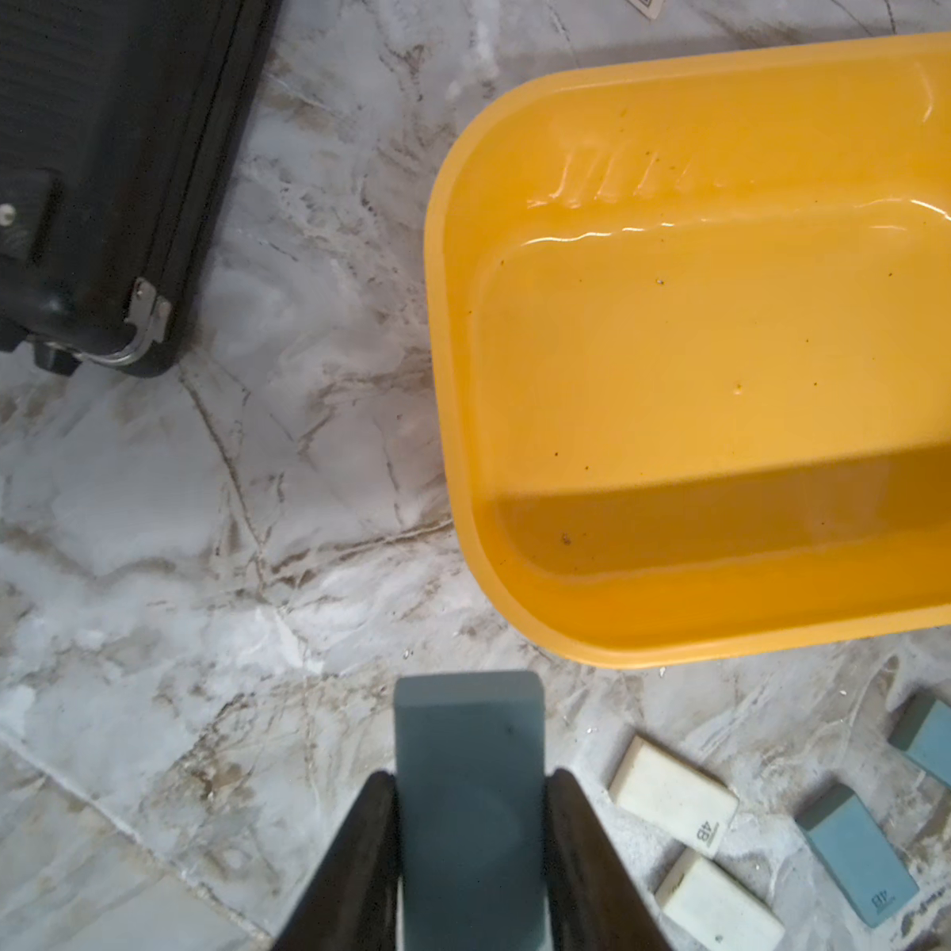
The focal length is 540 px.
The arm must reach the teal eraser seen at (x=844, y=837), starting from the white eraser seen at (x=659, y=790); which direction across the image is that, right or left?

right

If the teal eraser seen at (x=844, y=837) were knocked directly away from the cream-white eraser seen at (x=701, y=899), would it slide toward the left or right edge of the picture?

right

To look directly at the cream-white eraser seen at (x=701, y=899), should a person facing the camera head-on turn left or right?

left

